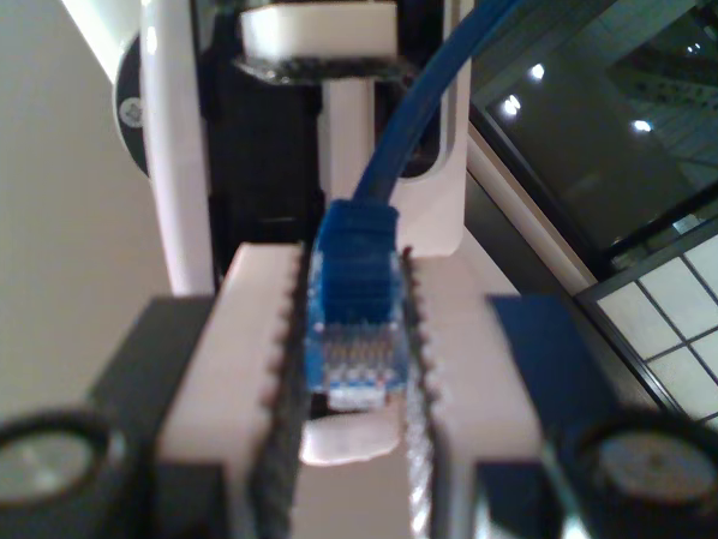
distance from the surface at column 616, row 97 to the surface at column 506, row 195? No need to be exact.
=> They're about 0.5 meters apart.
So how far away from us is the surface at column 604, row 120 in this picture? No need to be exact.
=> About 2.4 meters from the camera.
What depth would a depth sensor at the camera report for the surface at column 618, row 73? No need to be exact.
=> The depth is 2.3 meters.
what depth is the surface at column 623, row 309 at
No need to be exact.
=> It's 2.3 meters away.
